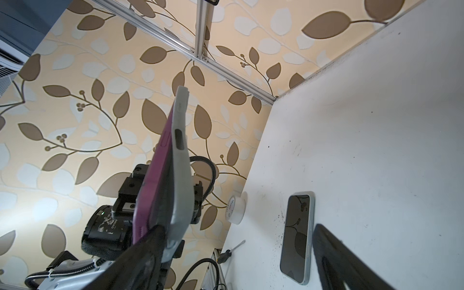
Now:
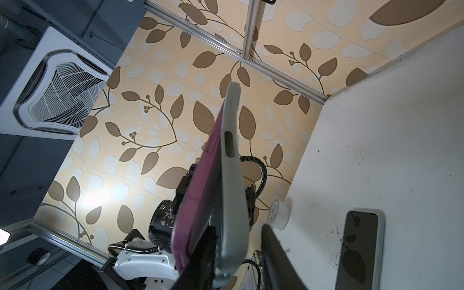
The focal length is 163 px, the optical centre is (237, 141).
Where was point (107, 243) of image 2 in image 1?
[26, 275]
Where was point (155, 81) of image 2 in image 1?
[91, 74]
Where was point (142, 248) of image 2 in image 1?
[74, 269]
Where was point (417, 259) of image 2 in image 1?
[334, 227]
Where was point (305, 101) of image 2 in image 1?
[257, 101]
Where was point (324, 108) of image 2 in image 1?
[273, 108]
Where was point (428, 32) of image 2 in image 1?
[342, 47]
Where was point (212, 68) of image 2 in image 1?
[163, 65]
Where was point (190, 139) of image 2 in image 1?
[139, 140]
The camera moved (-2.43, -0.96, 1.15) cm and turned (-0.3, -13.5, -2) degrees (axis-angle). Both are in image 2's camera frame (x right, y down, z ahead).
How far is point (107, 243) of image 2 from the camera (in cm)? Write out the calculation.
Match in image 1: (26, 275)
Lens distortion: small, but non-square pixels can throw off triangulation
Estimated depth ≈ 70.4 cm
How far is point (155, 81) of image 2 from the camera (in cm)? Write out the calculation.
Match in image 1: (91, 74)
Lens distortion: small, but non-square pixels can throw off triangulation
Estimated depth ≈ 76.9 cm
